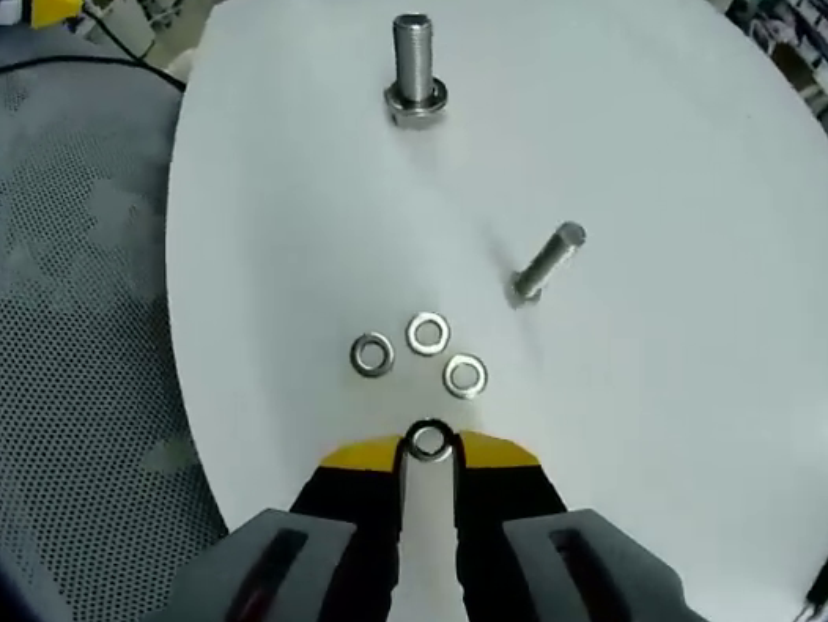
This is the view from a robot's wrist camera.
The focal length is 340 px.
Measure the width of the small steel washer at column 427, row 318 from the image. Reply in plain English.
A grasp on the small steel washer at column 427, row 318 requires a jaw opening of about 1.9 centimetres.

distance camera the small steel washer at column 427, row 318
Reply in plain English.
The distance from the camera to the small steel washer at column 427, row 318 is 14.7 centimetres.

